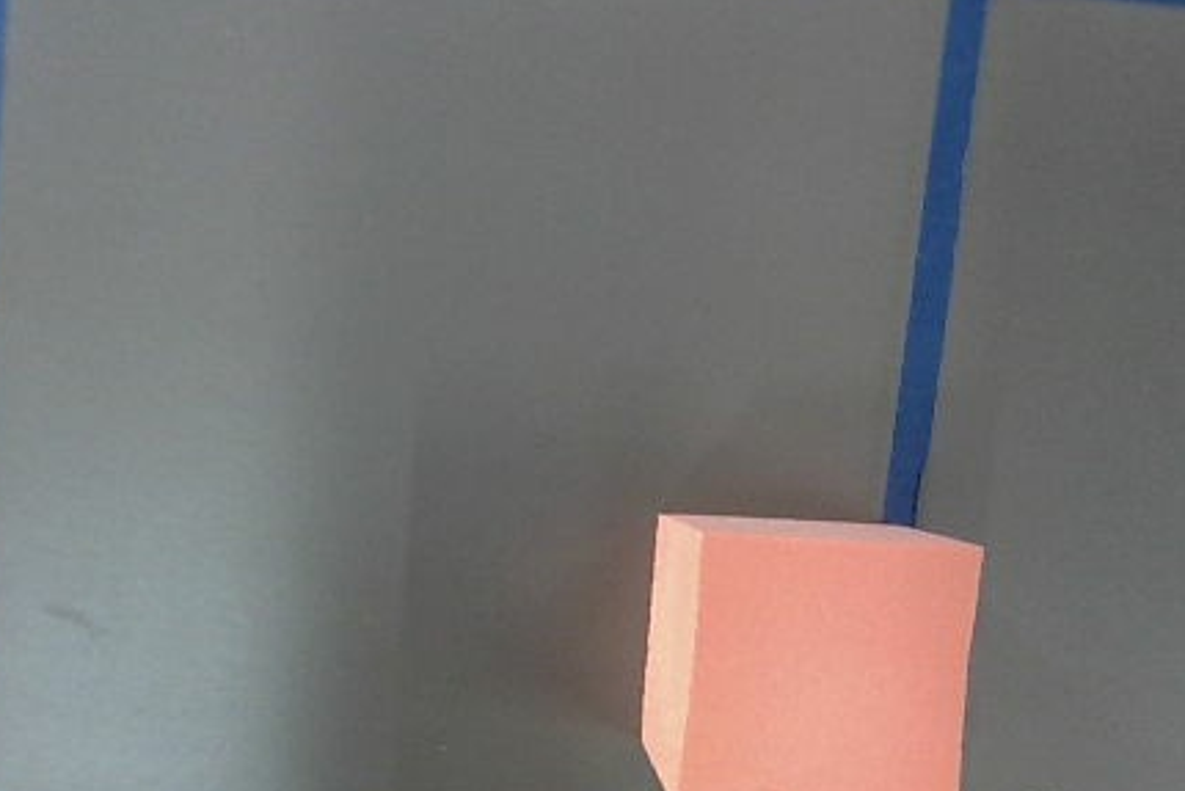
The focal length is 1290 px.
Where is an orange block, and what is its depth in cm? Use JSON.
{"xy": [806, 676], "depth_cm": 27.7}
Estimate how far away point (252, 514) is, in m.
0.33
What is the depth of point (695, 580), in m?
0.28
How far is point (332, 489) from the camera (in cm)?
33.2
